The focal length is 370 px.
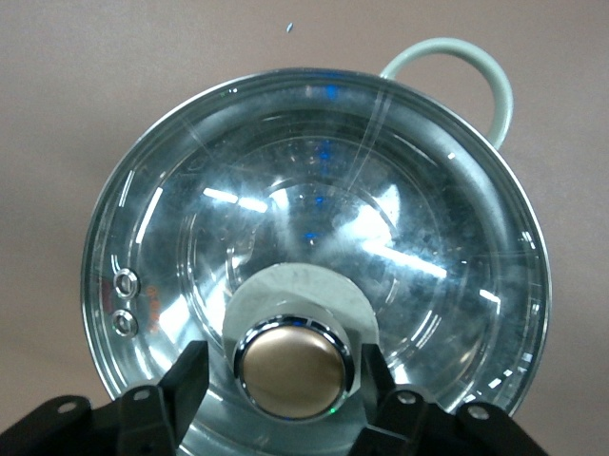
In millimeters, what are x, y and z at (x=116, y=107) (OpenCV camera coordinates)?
(-161, -105, 308)

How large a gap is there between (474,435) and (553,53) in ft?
0.99

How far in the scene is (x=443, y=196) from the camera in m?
0.19

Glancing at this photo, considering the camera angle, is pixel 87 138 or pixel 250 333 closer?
pixel 250 333

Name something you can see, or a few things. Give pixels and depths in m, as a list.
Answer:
- copper-coloured knob (292, 368): 0.134 m
- lid (314, 218): 0.202 m

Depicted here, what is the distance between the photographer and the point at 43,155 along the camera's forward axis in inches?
12.57

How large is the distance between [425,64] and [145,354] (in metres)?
0.28

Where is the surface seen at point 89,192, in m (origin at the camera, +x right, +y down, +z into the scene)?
(-0.191, -0.035, 0.322)

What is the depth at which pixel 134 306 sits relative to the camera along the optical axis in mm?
202

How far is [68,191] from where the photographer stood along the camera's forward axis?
323 mm

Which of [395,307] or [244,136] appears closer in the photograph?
[244,136]

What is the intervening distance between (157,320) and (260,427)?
8.3cm

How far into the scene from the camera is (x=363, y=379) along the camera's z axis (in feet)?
0.47

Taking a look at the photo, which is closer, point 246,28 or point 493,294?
point 493,294

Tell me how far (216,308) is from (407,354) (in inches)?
4.44

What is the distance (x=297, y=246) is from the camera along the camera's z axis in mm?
205

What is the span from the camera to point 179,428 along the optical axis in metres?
0.12

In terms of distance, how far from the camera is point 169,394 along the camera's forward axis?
11.8cm
